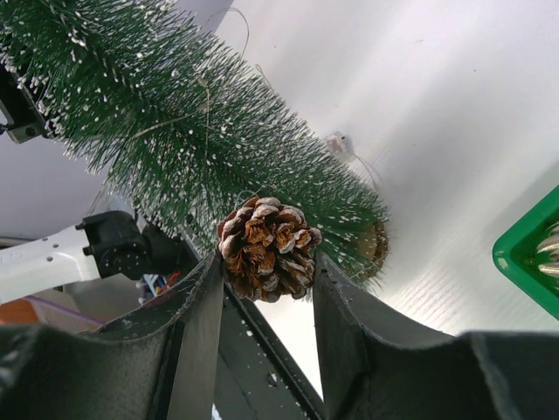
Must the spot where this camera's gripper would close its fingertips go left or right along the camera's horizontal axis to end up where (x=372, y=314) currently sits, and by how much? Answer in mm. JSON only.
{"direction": "right", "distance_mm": 26}

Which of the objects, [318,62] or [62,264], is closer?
[62,264]

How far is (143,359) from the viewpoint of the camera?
4.7 centimetres

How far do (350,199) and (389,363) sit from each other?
20.3 centimetres

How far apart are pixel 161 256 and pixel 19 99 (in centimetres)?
33.3

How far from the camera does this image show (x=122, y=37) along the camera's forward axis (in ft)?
0.486

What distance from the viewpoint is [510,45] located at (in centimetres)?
33.5

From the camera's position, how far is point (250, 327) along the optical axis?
1.525 ft

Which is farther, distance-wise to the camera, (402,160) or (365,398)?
(402,160)

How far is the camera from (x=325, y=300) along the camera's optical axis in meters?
0.103

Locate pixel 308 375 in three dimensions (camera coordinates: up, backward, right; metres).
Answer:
(-0.193, -0.405, 0.035)

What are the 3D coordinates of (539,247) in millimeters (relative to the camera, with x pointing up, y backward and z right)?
(-26, -253, 195)

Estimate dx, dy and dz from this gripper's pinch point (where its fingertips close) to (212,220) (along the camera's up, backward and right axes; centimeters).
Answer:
(1.6, -4.7, -3.5)

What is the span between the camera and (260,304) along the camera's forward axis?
46.3 cm

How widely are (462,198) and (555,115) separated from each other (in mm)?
104

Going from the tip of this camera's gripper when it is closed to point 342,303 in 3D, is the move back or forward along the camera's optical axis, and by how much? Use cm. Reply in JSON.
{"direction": "back", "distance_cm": 5.9}

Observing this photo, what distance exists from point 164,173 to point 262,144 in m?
0.055

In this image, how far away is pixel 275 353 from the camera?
1.433 feet

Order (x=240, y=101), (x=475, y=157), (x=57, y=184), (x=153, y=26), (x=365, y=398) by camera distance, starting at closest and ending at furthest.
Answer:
(x=365, y=398) < (x=153, y=26) < (x=240, y=101) < (x=475, y=157) < (x=57, y=184)

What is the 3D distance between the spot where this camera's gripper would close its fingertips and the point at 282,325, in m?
0.314

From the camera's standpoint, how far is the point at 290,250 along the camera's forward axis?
135 mm

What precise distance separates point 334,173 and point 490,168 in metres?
0.194

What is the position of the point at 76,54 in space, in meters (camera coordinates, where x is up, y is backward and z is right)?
(0.068, -0.144, -0.087)

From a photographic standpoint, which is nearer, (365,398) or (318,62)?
(365,398)

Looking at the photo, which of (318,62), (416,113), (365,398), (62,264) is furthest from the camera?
(318,62)

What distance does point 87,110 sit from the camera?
0.155m
